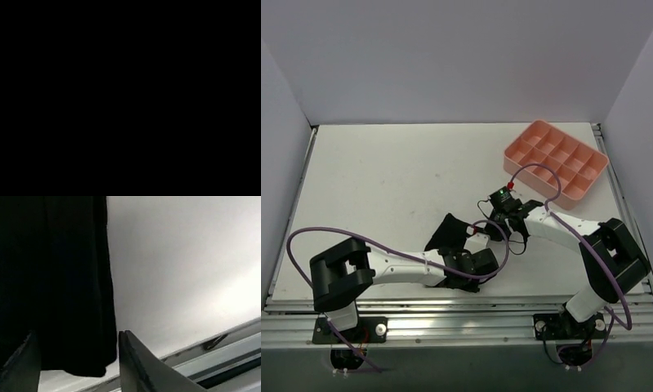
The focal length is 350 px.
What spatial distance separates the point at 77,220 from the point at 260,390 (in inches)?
5.47

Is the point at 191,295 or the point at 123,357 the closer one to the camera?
the point at 123,357

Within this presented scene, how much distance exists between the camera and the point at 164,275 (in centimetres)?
15.2

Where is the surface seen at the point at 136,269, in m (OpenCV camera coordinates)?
(0.002, -0.010, 0.148)

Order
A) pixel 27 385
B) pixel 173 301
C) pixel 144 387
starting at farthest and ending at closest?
pixel 173 301 → pixel 27 385 → pixel 144 387

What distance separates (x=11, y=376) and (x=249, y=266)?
0.12m

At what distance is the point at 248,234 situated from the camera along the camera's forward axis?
0.503 ft

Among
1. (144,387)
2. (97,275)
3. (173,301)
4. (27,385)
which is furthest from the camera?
(173,301)

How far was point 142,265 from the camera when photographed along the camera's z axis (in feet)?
0.48

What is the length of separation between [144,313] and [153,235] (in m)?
0.04

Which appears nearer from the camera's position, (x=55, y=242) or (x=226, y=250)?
(x=55, y=242)

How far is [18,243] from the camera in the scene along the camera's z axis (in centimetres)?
12.5

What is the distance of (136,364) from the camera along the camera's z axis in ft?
0.34

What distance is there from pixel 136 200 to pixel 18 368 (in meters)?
0.08

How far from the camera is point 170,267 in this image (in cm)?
15.1

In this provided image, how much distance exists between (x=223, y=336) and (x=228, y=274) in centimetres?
3.4

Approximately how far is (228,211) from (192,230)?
1.7 cm

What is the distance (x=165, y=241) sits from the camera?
14.5 centimetres

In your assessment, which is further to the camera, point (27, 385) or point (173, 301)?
point (173, 301)

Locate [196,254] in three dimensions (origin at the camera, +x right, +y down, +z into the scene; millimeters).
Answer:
(28, -17, 152)

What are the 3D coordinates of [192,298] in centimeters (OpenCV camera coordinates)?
(2.8, 0.2, 16.0)

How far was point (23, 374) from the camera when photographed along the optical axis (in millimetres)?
105

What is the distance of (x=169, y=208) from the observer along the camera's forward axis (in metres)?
0.14
